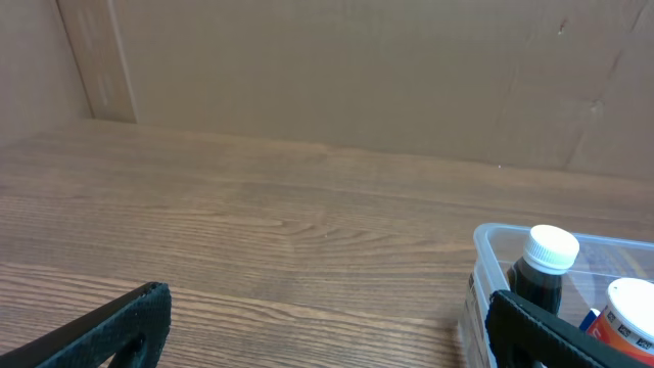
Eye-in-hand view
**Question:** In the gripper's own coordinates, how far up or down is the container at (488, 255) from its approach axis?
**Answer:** The gripper's vertical error to the container at (488, 255), expressed in its own frame, is 73mm down.

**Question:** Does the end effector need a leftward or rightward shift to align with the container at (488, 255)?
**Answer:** Right, no doubt.

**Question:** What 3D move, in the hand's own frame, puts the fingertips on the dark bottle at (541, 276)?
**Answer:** The gripper should go 145mm right, 82mm down and 103mm forward.

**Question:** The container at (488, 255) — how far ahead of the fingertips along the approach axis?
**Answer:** The container at (488, 255): 114mm.

